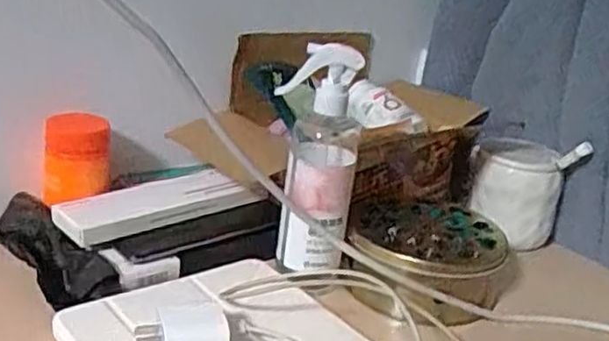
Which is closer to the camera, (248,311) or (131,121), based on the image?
(248,311)

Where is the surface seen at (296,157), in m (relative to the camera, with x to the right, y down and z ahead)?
(-0.007, -0.010, 0.549)

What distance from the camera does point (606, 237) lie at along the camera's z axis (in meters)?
0.698

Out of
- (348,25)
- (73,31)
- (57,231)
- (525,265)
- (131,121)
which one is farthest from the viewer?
(348,25)

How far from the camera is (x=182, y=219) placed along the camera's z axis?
1.942 ft

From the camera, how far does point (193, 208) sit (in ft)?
1.970

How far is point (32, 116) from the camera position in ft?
1.984

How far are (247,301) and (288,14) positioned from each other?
31.1cm

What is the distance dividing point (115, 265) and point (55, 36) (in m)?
0.175

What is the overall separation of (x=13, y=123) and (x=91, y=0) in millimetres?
212

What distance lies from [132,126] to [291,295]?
22.0cm

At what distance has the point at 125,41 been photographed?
50.1cm

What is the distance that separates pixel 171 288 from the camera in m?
0.545

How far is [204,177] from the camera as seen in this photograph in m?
0.636

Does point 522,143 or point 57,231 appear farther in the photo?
point 522,143

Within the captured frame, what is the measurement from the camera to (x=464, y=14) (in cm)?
79.2

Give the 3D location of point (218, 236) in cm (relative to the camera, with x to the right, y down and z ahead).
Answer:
(-7.3, 5.6, 59.3)

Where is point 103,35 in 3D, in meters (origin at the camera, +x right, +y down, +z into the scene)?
(-0.142, -0.095, 0.492)

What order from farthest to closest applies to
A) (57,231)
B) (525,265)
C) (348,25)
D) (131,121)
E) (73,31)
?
1. (348,25)
2. (525,265)
3. (131,121)
4. (57,231)
5. (73,31)

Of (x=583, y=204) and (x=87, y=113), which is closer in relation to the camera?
(x=87, y=113)

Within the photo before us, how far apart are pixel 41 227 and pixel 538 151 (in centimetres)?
46.2

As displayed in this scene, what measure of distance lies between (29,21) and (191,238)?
0.209 m

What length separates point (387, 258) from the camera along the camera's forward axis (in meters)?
0.551
